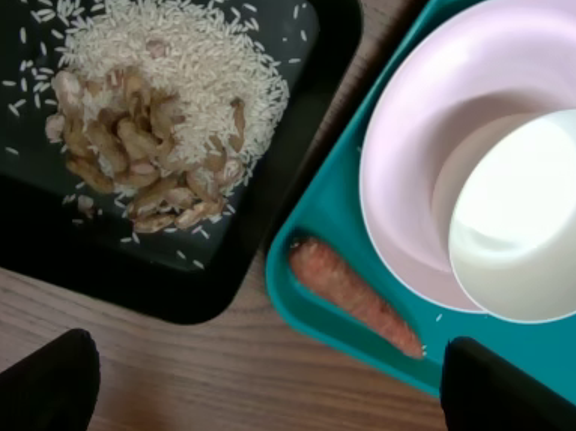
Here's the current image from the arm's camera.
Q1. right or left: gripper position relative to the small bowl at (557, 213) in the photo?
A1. left

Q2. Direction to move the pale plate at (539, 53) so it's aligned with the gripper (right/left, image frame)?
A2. left

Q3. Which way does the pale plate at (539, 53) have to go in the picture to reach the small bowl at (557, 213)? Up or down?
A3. down

